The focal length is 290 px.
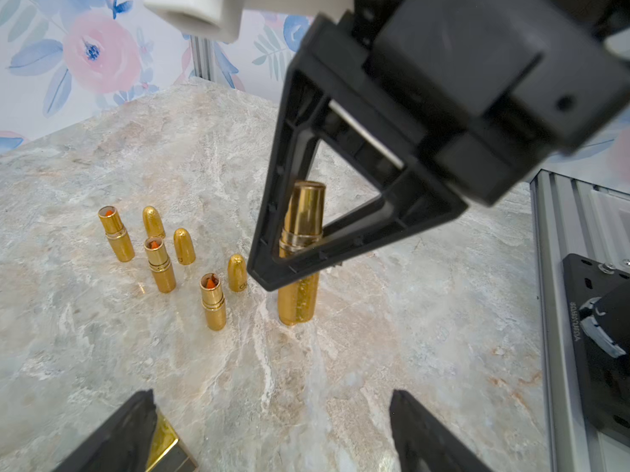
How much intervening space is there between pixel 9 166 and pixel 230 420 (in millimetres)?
459

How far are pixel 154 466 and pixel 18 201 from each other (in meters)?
0.384

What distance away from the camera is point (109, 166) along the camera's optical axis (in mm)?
385

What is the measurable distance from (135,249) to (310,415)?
0.242 m

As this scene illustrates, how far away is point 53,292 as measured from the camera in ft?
0.805

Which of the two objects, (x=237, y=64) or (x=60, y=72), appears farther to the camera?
(x=237, y=64)

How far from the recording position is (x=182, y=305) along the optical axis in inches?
10.29

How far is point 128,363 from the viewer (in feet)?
0.714

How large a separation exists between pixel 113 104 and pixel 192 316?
502mm

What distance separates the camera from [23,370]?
197 millimetres

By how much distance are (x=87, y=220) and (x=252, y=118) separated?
1.105 ft

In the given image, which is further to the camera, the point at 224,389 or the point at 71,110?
the point at 71,110

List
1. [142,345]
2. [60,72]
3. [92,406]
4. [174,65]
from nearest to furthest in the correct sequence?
[92,406], [142,345], [60,72], [174,65]

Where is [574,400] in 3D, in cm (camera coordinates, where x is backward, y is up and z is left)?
(-26.9, -12.8, -21.1)

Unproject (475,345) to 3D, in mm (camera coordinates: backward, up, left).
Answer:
(-290, -96, -146)

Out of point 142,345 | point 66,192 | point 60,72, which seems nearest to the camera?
point 142,345

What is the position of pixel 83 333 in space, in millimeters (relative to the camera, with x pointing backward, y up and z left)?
(-226, -82, 206)

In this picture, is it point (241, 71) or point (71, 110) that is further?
point (241, 71)

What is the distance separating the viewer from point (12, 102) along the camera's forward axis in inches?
14.75

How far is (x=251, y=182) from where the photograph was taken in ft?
1.334

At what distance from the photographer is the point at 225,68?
0.662 m

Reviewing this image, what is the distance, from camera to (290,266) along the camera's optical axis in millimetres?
116

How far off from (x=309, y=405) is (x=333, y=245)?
0.551 ft
